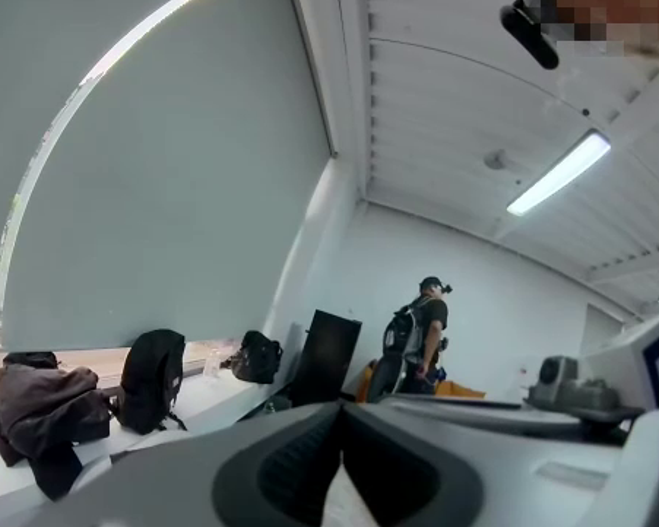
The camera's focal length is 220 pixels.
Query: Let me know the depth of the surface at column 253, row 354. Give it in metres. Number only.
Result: 1.49
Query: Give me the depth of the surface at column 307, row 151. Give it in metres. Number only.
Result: 1.74
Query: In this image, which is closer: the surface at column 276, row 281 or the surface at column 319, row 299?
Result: surface at column 276, row 281
